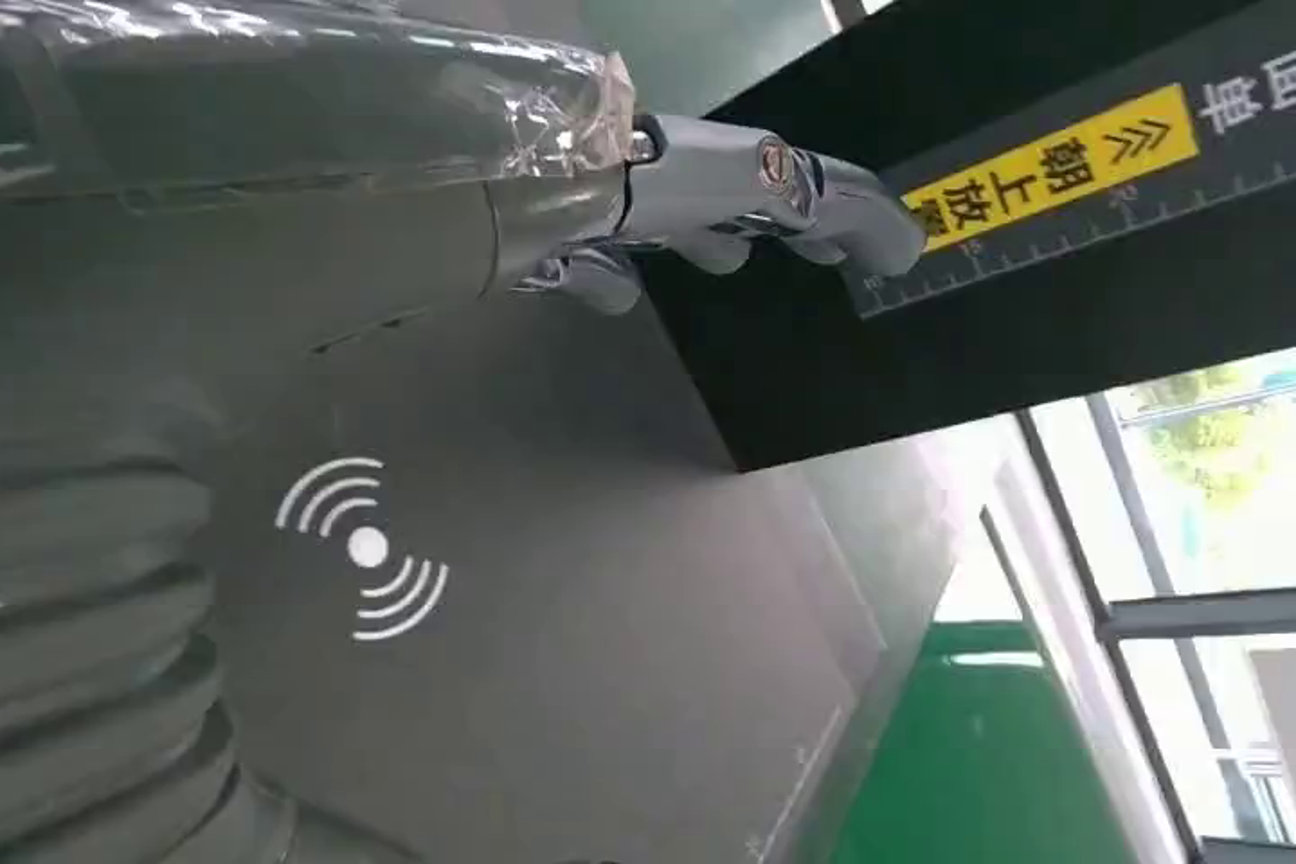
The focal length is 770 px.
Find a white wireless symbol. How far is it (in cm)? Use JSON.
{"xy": [330, 485], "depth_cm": 21.4}
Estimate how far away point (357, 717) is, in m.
0.20
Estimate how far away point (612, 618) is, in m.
0.28
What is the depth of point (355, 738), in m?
0.20
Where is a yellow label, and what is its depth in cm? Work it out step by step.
Position in the image: (1136, 139)
Opposite edges: (1040, 139), (1065, 201)
Size in the image = √((1065 - 1040)² + (201 - 139)²) = 67 px
Real size ≈ 2.0 cm
Distance from the camera = focal length · real size / size in the image = 770 · 2.0 / 67 = 23.0 cm
